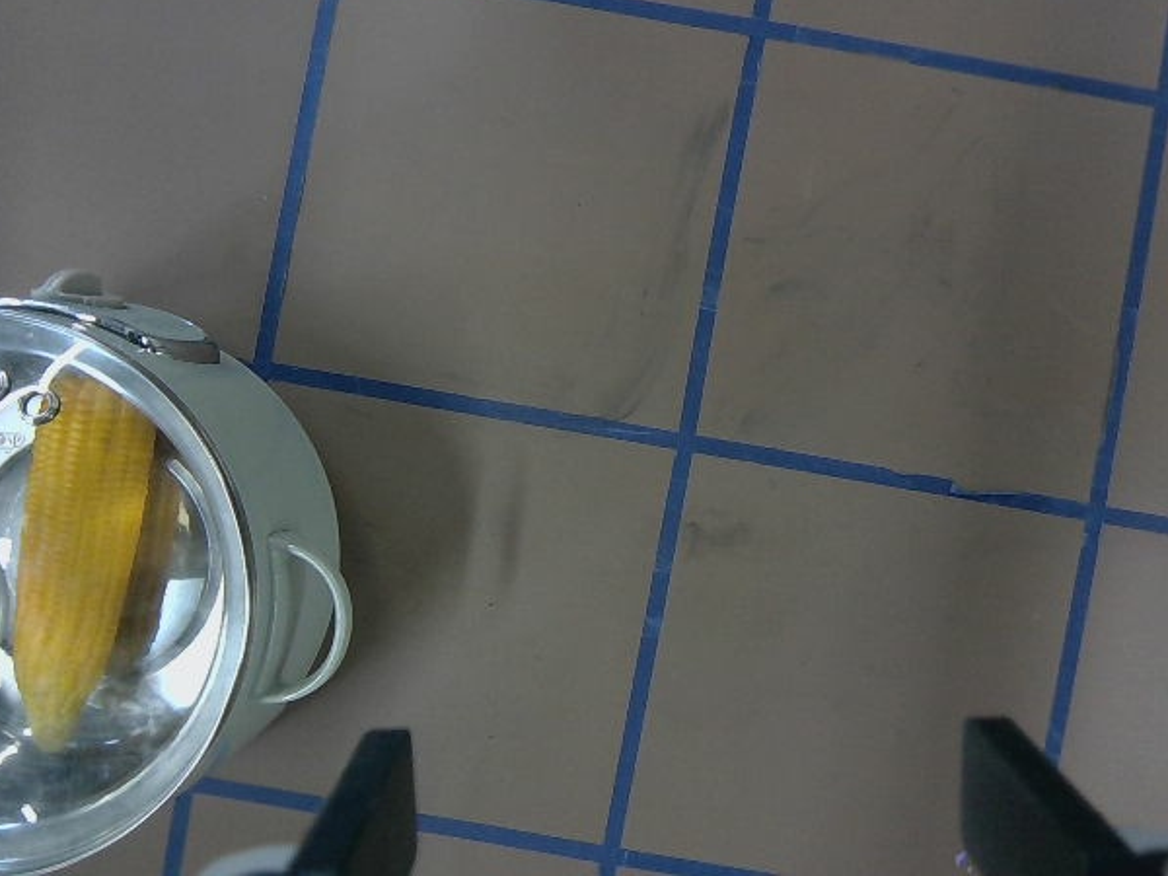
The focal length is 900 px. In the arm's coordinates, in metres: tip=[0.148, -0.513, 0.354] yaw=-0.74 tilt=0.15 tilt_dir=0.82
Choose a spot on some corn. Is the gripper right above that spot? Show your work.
Corn: pixel (92, 452)
Where the gripper would land: (637, 544)
Gap right in the image ≈ -0.253 m
Gap up in the image ≈ 0.055 m
Image right, in the arm's axes = (cos(yaw), sin(yaw)) = (cos(-0.74), sin(-0.74)) = (0.738, -0.674)
Image up, in the arm's axes = (-sin(yaw), cos(yaw)) = (0.674, 0.738)
Move = gap right * image right + gap up * image up = -0.253 * (0.738, -0.674) + 0.055 * (0.674, 0.738) = (-0.150, 0.211) m
Target = tip + move = (0.148, -0.513) + (-0.150, 0.211) = (-0.002, -0.302) m
Distance to move = sqrt((-0.150)^2 + 0.211^2) = 0.259 m
Lined up (within 0.02 m)? 0.259 >= 0.02, so no
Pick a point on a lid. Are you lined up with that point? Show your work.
Lid: pixel (117, 614)
Where the gripper would land: (637, 544)
Gap right in the image ≈ -0.255 m
Gap up in the image ≈ -0.023 m
Image right, in the arm's axes = (cos(yaw), sin(yaw)) = (cos(-0.74), sin(-0.74)) = (0.738, -0.674)
Image up, in the arm's axes = (-sin(yaw), cos(yaw)) = (0.674, 0.738)
Move = gap right * image right + gap up * image up = -0.255 * (0.738, -0.674) + (-0.023) * (0.674, 0.738) = (-0.204, 0.155) m
Target = tip + move = (0.148, -0.513) + (-0.204, 0.155) = (-0.056, -0.358) m
Distance to move = sqrt((-0.204)^2 + 0.155^2) = 0.256 m
Lined up (within 0.02 m)? 0.256 >= 0.02, so no
